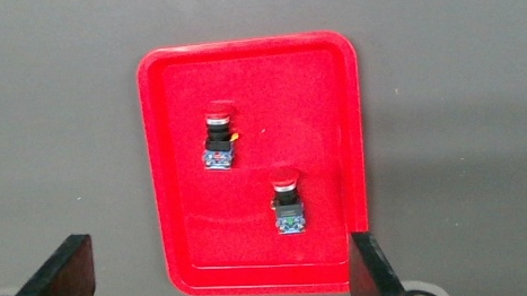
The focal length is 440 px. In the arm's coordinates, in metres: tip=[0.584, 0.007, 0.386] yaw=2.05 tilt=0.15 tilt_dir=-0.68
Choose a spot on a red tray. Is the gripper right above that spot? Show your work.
Red tray: pixel (288, 86)
Going straight down, the gripper lands at: (284, 100)
Gap right in the picture ≈ 0.005 m
Gap up in the picture ≈ 0.018 m
Picture right, in the arm's axes = (cos(yaw), sin(yaw)) = (cos(2.05), sin(2.05)) = (-0.461, 0.887)
Picture up, in the arm's axes = (-sin(yaw), cos(yaw)) = (-0.887, -0.461)
Move = gap right × picture right + gap up × picture up = 0.005 × (-0.461, 0.887) + 0.018 × (-0.887, -0.461) = (-0.018, -0.004) m
New position = tip + move = (0.584, 0.007) + (-0.018, -0.004) = (0.566, 0.003) m
Length of the move = √((-0.018)² + (-0.004)²) = 0.018 m
Lined up (within 0.02 m)? 0.018 < 0.02, so yes
